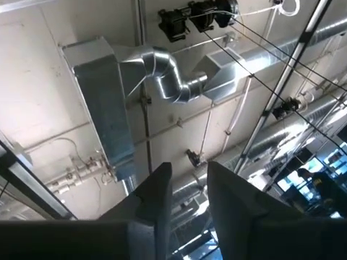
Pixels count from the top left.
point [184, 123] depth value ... 6.6 feet.
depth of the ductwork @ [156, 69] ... 4.0 feet.
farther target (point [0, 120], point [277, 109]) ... Point [277, 109].
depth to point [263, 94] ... 7.4 feet.
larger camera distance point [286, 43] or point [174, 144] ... Point [174, 144].
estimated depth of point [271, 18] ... 5.1 feet.
